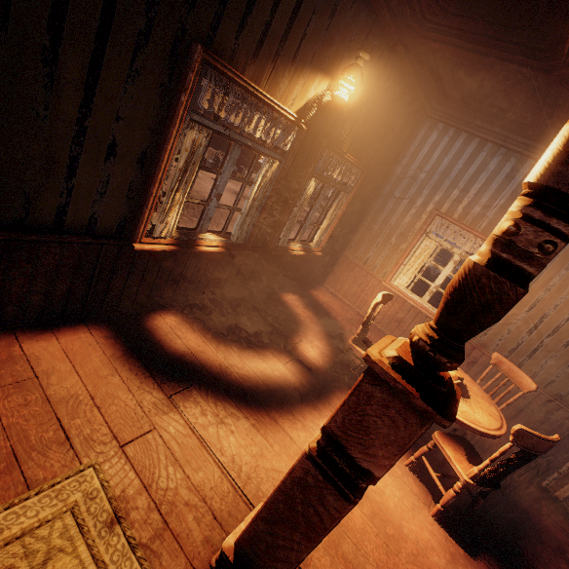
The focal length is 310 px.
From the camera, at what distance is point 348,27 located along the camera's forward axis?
10.2 ft

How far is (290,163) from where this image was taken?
11.8ft

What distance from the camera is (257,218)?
3824 mm

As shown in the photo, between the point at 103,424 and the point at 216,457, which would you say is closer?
the point at 103,424

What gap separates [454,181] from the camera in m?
5.41

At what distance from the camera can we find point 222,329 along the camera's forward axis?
3768 millimetres

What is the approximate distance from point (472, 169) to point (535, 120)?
122 centimetres

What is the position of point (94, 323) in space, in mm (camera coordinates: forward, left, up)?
(2912, 1756, -363)

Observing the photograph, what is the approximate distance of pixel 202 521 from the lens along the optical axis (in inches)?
78.1

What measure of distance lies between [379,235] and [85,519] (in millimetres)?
5836

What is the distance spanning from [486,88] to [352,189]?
84.3 inches

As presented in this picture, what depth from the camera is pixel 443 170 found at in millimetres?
5487

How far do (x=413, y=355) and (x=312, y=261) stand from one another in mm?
4609

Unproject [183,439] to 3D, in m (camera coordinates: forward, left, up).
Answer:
(2.38, 0.76, -1.17)

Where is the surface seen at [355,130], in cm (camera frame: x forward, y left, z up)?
(428, -99, 215)

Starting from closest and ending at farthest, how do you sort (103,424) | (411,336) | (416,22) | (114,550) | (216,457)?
(411,336)
(114,550)
(103,424)
(216,457)
(416,22)

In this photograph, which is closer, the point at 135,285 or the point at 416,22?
the point at 135,285

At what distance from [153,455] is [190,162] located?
2294mm

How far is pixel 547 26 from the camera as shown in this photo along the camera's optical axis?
251 cm

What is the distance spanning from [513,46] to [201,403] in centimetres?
443

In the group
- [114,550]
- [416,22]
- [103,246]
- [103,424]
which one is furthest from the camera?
[416,22]

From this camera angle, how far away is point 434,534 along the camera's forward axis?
272 cm

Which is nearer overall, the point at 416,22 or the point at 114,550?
the point at 114,550
